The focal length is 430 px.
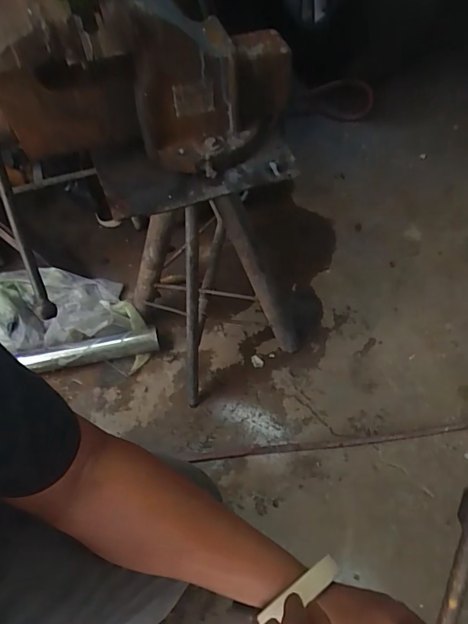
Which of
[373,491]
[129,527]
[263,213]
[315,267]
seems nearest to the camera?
[129,527]

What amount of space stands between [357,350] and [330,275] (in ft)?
0.704

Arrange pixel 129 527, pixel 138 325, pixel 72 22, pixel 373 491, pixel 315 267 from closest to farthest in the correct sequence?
1. pixel 129 527
2. pixel 72 22
3. pixel 373 491
4. pixel 138 325
5. pixel 315 267

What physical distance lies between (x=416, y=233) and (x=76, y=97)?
2.900 feet

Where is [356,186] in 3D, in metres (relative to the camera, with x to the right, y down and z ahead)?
(0.347, -0.353, 1.243)

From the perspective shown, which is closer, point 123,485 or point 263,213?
point 123,485

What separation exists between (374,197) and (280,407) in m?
0.678

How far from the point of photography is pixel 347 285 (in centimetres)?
103.0

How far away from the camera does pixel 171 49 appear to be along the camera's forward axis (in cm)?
52.8

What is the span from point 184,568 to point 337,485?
46.5 centimetres

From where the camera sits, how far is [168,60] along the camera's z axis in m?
0.542

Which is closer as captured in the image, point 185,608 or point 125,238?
point 185,608

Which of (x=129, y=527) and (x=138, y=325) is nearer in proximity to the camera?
(x=129, y=527)

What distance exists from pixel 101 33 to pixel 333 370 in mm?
681

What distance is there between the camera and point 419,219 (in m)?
1.157

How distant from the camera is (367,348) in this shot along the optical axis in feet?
3.060

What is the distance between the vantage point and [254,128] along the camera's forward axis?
0.643 meters

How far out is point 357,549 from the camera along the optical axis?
2.302 feet

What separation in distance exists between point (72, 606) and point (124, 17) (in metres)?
0.599

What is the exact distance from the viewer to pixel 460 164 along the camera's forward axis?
1263mm

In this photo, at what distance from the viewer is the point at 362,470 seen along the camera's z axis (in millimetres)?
785

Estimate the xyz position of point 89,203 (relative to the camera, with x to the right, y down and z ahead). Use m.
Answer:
(-0.365, -0.272, 1.147)

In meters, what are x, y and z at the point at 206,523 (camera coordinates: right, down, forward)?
(-0.025, 0.195, 0.390)
